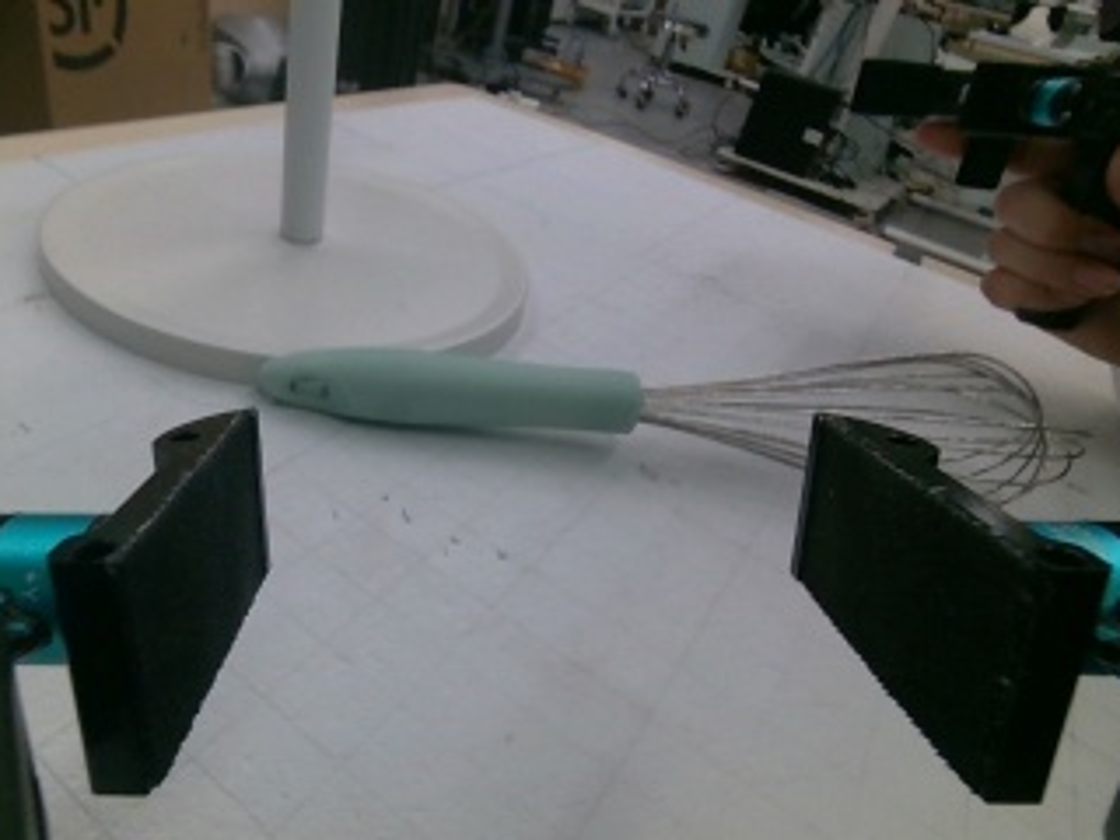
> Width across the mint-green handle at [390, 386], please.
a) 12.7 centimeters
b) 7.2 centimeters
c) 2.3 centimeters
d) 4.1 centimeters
c
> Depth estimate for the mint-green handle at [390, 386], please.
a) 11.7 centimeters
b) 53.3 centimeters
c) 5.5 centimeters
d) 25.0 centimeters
d
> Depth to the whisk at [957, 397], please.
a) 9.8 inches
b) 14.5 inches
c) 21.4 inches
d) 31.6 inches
b
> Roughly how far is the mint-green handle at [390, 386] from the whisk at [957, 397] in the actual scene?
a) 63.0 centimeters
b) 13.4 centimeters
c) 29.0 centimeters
c
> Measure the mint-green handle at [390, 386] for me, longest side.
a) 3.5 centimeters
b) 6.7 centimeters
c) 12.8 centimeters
c
